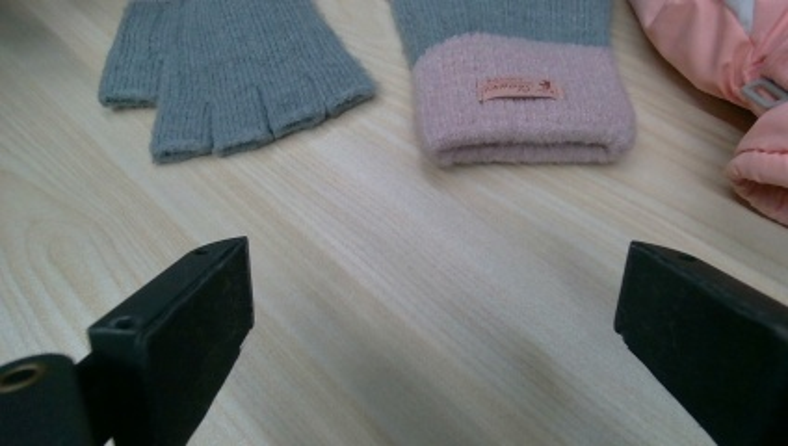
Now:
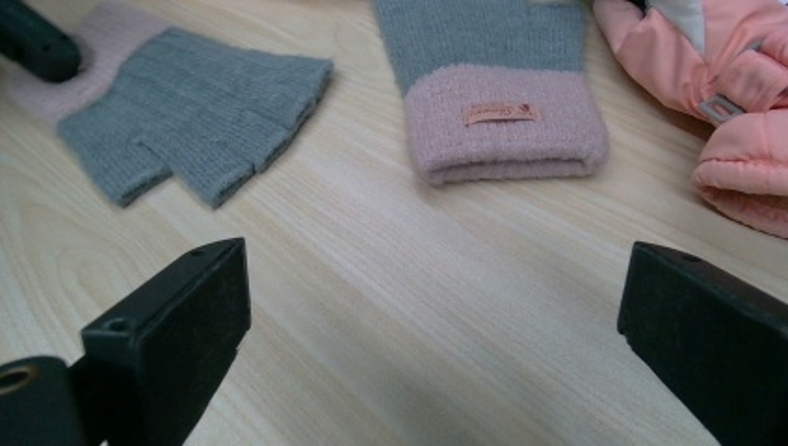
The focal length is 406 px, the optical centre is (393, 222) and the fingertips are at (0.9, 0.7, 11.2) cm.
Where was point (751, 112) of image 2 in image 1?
out of view
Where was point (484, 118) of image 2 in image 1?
[500, 94]
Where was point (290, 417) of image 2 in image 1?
[278, 416]
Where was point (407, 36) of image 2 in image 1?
[417, 1]
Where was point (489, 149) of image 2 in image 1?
[505, 129]
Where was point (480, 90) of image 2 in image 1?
[497, 63]
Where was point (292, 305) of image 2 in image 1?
[283, 293]
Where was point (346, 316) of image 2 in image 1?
[342, 308]
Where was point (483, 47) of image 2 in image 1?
[501, 16]
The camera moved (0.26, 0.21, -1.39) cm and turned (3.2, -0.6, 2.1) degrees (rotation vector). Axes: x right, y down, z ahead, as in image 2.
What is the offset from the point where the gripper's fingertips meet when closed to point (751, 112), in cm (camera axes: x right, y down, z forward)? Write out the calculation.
In image 1: out of view, so can't triangulate
Depth by eye ≈ 13.7 cm
Right of the camera = (x - centre x) · depth / focal length = (751 - 393) · 13.7 / 406 = 12.1 cm
Down from the camera = (y - centre y) · depth / focal length = (112 - 222) · 13.7 / 406 = -3.7 cm
Offset = (right, down, depth) - fingertips = (12.1, -3.7, 13.7) - (0.9, 0.7, 11.2) = (11.2, -4.4, 2.5) cm
Would closing now pinch that exact spot? no
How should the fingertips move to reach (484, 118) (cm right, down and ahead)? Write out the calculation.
In image 1: (500, 94)
Lens distortion: small
Corrected for the turn = (500, 94) rotated by (-3.2, 0.6, -2.1) degrees = (499, 114)
Parallax in x = 499 - 484 = 15 px
Pixels from centre = 499 - 393 = 106 px
Depth = (focal length · move right - pixels from centre · move ahead) / parallax = (406 · 0.26 - 106 · (-1.39)) / 15 = (105.56 - (-147.34)) / 15 = 252.9 / 15 = 16.9 cm
Right of the camera = (x - centre x) · depth / focal length = (484 - 393) · 16.9 / 406 = 3.8 cm
Down from the camera = (y - centre y) · depth / focal length = (118 - 222) · 16.9 / 406 = -4.3 cm
Offset = (right, down, depth) - fingertips = (3.8, -4.3, 16.9) - (0.9, 0.7, 11.2) = (2.9, -5.0, 5.7) cm
Would closing now pinch that exact spot? no
